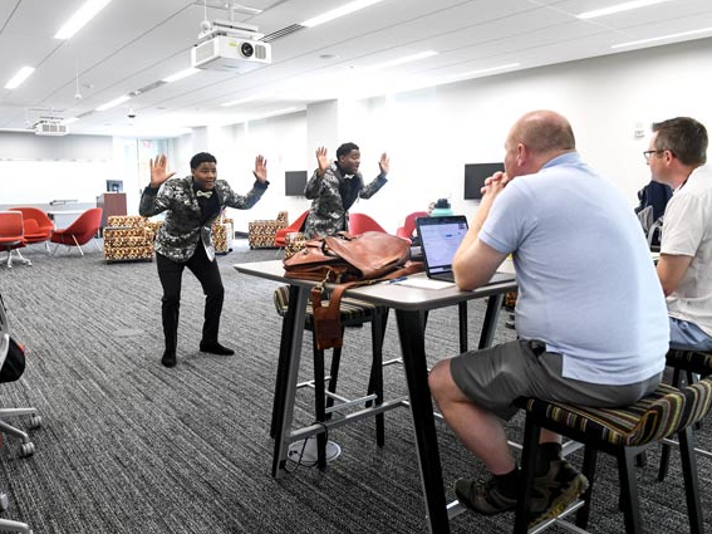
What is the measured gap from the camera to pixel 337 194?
15.6ft

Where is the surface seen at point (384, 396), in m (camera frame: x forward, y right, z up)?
(3.39, 0.17, -0.76)

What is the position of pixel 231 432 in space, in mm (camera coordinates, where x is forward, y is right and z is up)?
(2923, -636, -847)

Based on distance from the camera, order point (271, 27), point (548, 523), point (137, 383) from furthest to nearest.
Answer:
point (271, 27) > point (137, 383) > point (548, 523)

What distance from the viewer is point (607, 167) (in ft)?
25.9

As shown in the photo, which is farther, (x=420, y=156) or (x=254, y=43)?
(x=420, y=156)

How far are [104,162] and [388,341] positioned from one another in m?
15.9

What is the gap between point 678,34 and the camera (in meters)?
6.51

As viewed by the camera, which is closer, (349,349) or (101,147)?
(349,349)

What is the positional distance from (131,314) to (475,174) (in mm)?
5718

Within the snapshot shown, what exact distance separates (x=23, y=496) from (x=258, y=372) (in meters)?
1.75

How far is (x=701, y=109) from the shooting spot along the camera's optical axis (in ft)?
22.8

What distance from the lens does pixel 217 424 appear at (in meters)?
3.04

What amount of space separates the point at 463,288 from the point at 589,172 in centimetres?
49

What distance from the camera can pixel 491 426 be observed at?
1750mm

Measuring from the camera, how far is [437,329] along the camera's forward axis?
16.7 ft

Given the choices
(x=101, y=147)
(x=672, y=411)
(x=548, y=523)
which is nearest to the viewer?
(x=672, y=411)

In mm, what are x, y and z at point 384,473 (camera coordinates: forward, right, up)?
(2513, 125, -899)

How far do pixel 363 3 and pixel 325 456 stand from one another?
14.1 feet

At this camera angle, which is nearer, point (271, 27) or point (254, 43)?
point (254, 43)

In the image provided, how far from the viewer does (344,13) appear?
5.60 meters

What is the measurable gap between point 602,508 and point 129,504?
1.84 metres

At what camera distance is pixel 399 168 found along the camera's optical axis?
1058 cm
